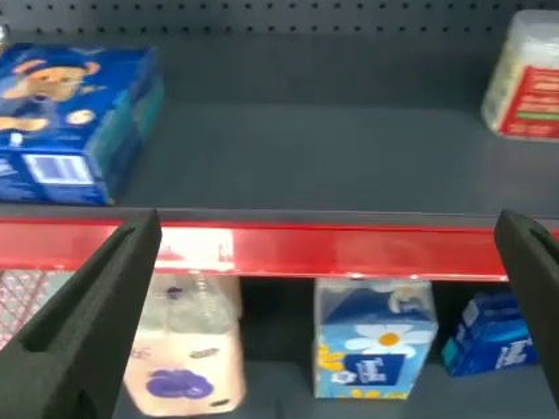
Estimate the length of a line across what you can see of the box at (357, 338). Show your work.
True size ≈ 13.7 cm
Edges: (316, 338), (432, 338)
Size in pixels = 432 − 316 = 116 px
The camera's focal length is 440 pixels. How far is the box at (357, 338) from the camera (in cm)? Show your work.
Depth = focal length × true size ÷ size in pixels = 440 × 13.7 ÷ 116 = 52.0 cm
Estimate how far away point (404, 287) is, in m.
0.524
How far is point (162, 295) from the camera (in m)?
0.515
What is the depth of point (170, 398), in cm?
58.1
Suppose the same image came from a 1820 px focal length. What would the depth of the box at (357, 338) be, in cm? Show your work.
Depth = focal length × true size ÷ size in pixels = 1820 × 13.7 ÷ 116 = 214.9 cm
